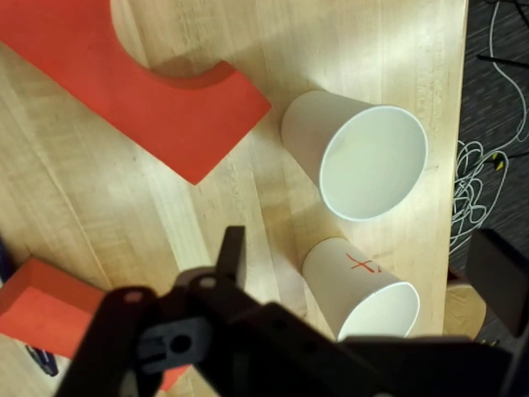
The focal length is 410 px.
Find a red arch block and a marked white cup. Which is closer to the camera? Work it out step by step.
Red arch block: pixel (149, 116), depth ≈ 24.0 cm
Marked white cup: pixel (360, 292), depth ≈ 32.0 cm
Comparison: 24.0 < 32.0
Closer to the camera: red arch block
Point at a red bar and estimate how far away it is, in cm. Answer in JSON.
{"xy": [44, 319], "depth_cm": 25.9}
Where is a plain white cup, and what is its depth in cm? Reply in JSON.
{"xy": [354, 156], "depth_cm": 27.4}
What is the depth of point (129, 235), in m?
0.309
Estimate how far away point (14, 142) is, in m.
0.252
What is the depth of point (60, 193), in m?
0.276
